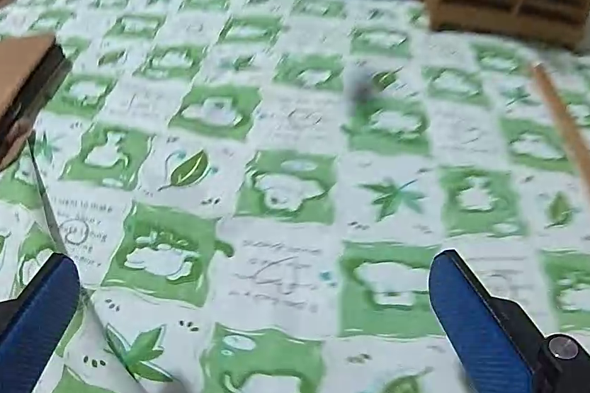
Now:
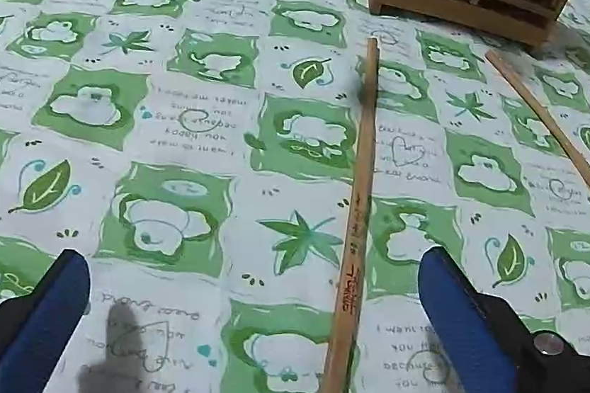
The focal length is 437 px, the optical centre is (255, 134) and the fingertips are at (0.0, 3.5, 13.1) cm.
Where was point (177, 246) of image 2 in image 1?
[299, 204]
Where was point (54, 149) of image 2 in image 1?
[191, 143]
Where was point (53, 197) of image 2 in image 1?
[196, 176]
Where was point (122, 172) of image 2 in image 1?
[249, 157]
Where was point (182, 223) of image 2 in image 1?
[301, 188]
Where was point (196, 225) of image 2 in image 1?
[312, 189]
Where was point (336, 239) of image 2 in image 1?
[418, 195]
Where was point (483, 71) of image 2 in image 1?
[529, 69]
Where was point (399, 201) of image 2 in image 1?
[465, 168]
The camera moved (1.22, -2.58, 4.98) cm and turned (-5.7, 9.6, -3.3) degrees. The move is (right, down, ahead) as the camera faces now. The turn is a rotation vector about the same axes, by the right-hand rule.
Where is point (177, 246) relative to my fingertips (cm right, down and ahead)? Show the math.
In image 1: (299, 204)
Lens distortion: small
With the camera's turn undone = (299, 204) rotated by (5.7, -9.6, 3.3) degrees = (223, 160)
Disparity in y = 160 - 246 = -86 px
Pixels from centre = 160 - 134 = 26 px
Depth = (focal length · move down - pixels from centre · move ahead) / disparity = (437 · (-2.58) - 26 · 4.98) / (-86) = (-1127.46 - 129.48) / (-86) = -1256.94 / (-86) = 14.6 cm
Right of the camera ≈ -2.7 cm
Down from the camera ≈ 3.9 cm
From the fingertips = (right, down, depth) - fingertips = (-2.7, 3.9, 14.6) - (0.0, 3.5, 13.1) = (-2.7, 0.4, 1.5) cm
Is that point where the fingertips would close? no
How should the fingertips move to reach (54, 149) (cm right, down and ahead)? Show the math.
In image 1: (191, 143)
Lens distortion: too large to triangulate
Estimated depth ≈ 16.3 cm
Right of the camera ≈ -8.1 cm
Down from the camera ≈ 0.6 cm
From the fingertips = (right, down, depth) - fingertips = (-8.1, 0.6, 16.3) - (0.0, 3.5, 13.1) = (-8.1, -2.9, 3.2) cm
Is that point where the fingertips would close? no
